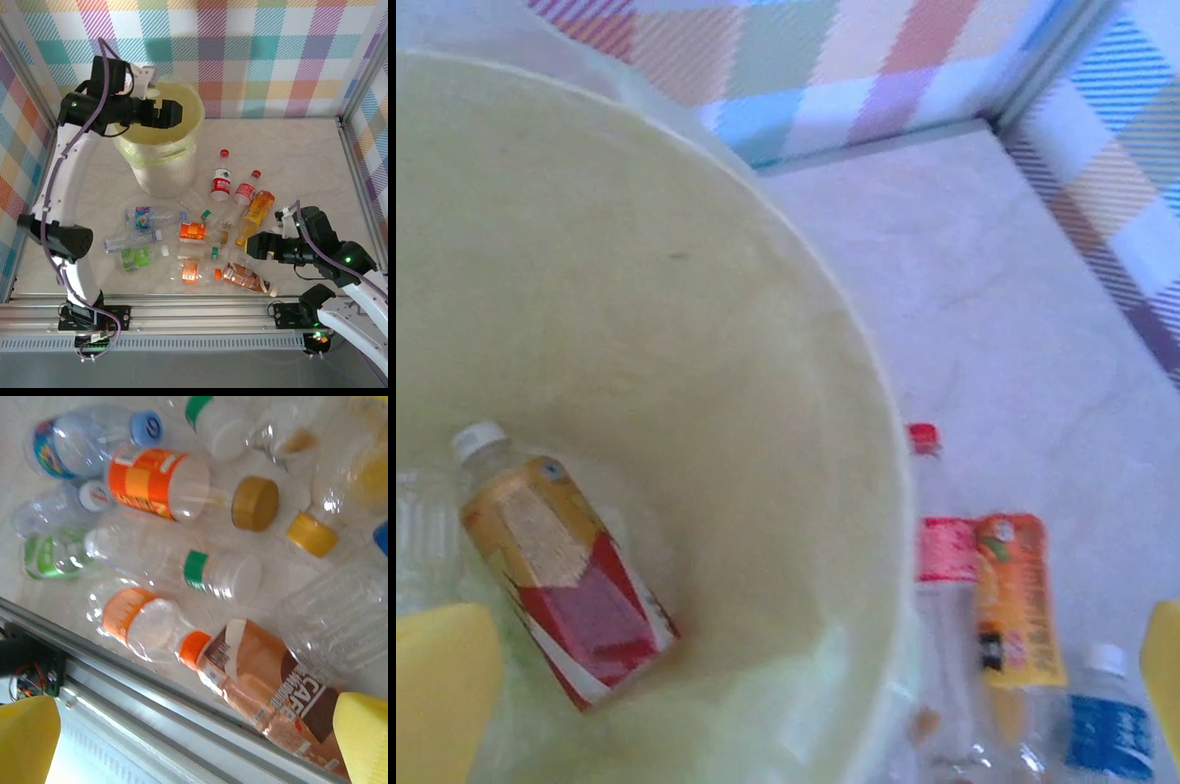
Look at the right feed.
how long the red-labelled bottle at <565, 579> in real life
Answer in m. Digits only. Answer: 0.178
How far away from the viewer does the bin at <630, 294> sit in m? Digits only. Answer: 0.274
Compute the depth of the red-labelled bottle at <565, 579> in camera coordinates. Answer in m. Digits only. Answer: 0.354
